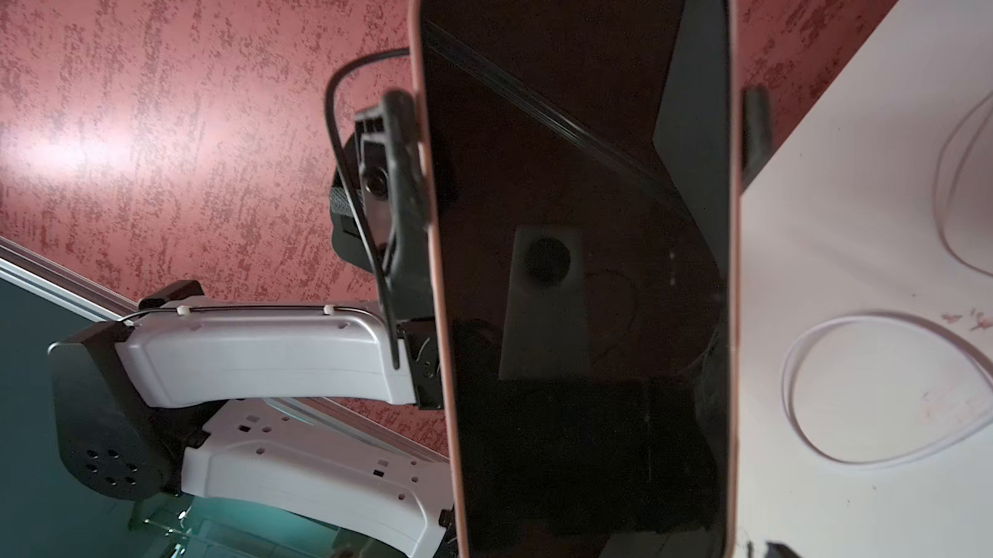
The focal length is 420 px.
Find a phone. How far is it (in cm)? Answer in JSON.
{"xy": [575, 79], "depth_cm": 9.1}
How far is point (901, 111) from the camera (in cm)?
33.6
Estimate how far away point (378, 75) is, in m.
0.49
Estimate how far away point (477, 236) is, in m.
0.10
